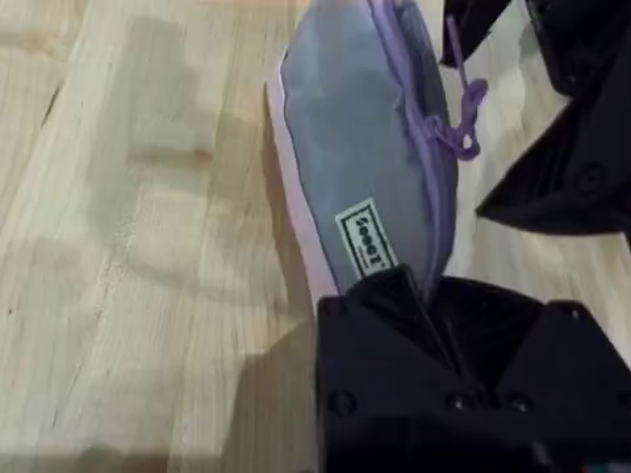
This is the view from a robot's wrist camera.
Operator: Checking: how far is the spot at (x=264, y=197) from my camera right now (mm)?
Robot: Close to 283 millimeters.
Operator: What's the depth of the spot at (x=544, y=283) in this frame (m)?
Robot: Maybe 0.323 meters.
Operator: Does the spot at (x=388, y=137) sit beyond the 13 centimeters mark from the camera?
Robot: Yes
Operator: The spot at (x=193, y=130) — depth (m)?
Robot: Its depth is about 0.288 meters.
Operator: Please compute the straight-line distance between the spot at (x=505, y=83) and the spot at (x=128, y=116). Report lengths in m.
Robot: Roughly 0.308 meters in a straight line.
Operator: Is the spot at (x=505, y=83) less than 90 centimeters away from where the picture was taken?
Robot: Yes
